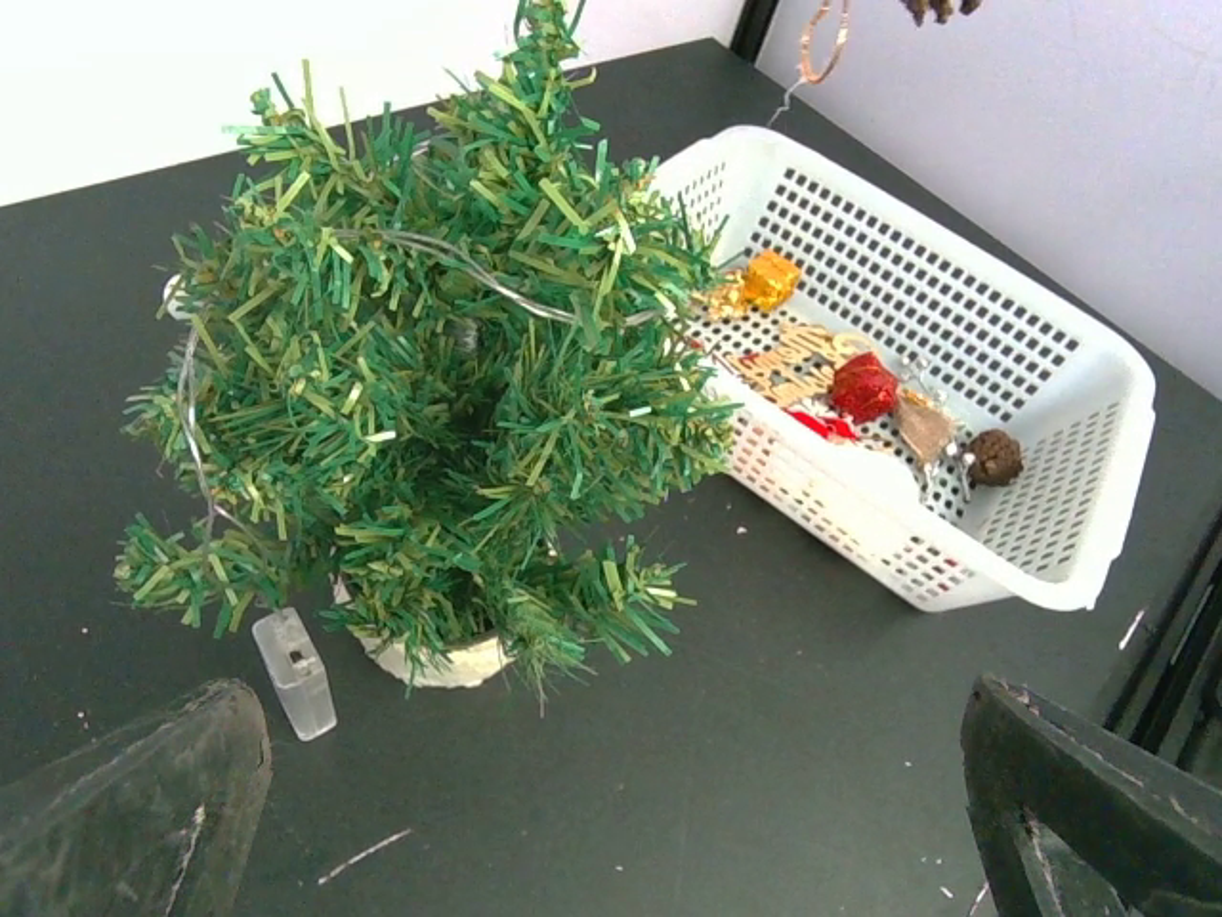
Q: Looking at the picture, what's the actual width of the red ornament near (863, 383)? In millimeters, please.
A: It measures about 48 millimeters.
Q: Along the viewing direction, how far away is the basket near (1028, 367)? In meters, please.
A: 0.547 meters from the camera.
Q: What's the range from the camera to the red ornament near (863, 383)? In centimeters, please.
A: 53.6 centimeters, roughly.
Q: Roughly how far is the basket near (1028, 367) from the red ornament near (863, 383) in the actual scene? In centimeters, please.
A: It's about 12.7 centimeters.
